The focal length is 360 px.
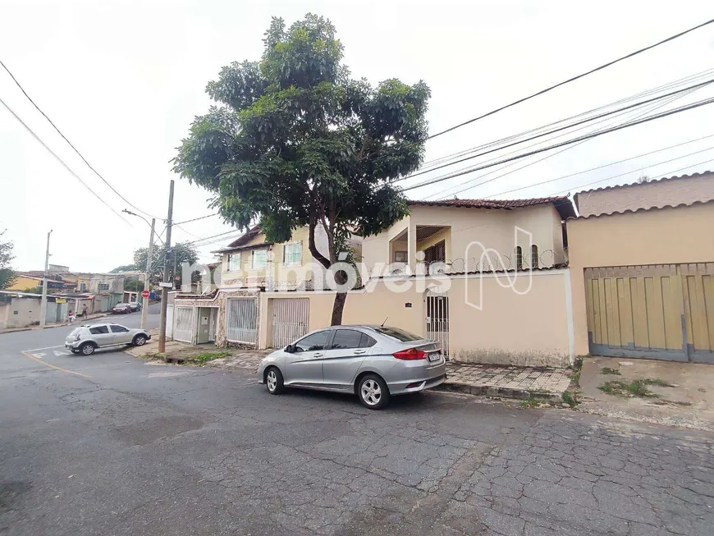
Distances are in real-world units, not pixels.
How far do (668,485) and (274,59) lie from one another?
9569mm

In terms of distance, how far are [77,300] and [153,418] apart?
43716 millimetres

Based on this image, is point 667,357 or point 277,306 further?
point 277,306

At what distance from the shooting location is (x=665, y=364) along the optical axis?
281 inches

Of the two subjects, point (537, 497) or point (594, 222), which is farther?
point (594, 222)

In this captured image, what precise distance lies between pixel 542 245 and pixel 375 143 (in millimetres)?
7703

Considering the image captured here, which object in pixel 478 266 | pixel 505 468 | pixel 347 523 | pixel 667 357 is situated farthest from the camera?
pixel 478 266

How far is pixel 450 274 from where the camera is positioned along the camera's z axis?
988 centimetres

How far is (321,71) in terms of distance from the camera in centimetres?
816

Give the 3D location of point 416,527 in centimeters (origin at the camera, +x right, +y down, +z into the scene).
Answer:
(44, 194, 272)

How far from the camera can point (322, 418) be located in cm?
559

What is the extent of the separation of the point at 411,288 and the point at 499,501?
25.3 feet

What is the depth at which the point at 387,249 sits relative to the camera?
58.1 feet

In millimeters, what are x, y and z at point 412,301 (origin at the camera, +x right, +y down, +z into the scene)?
(1612, 979, 10609)

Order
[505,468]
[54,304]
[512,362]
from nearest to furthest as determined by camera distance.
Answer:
[505,468]
[512,362]
[54,304]

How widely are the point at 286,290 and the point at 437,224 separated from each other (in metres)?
6.34

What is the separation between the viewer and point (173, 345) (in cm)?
1817

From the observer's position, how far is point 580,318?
8.08m

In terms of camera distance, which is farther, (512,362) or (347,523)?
(512,362)

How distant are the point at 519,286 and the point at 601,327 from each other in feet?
6.20

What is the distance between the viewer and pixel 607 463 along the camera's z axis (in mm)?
3758

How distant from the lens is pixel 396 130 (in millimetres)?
9281

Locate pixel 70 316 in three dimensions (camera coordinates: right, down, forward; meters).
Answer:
(-29.06, 4.91, 36.94)
